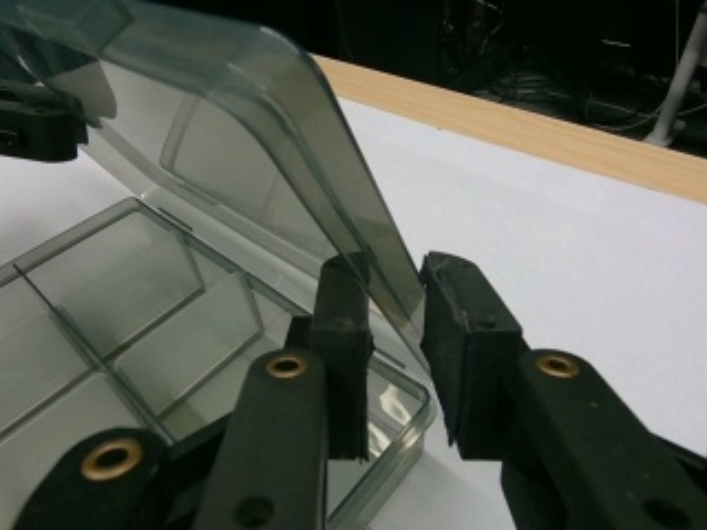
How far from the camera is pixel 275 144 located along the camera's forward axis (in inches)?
2.64

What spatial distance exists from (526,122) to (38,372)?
1.261ft

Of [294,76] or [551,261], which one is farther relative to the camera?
[551,261]

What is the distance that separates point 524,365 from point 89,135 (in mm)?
233

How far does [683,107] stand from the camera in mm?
1544

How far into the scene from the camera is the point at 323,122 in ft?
0.228

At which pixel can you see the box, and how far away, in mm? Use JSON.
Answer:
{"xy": [54, 332], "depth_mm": 202}

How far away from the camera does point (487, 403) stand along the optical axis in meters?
0.077

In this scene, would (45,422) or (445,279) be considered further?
(45,422)

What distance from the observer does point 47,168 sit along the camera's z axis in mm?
370

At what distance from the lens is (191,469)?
64 millimetres

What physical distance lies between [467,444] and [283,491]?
40 mm

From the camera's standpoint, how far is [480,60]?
1784 mm

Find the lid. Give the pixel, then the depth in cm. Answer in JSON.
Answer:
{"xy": [252, 122], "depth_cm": 6.5}

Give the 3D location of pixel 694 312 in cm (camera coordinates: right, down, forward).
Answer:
(15.8, 2.2, 22.0)

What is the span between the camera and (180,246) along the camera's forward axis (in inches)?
9.27

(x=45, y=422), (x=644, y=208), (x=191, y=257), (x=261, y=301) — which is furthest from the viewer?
(x=644, y=208)

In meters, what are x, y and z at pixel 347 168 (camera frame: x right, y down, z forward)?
(-0.001, -0.015, 0.076)

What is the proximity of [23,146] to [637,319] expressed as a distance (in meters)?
0.285
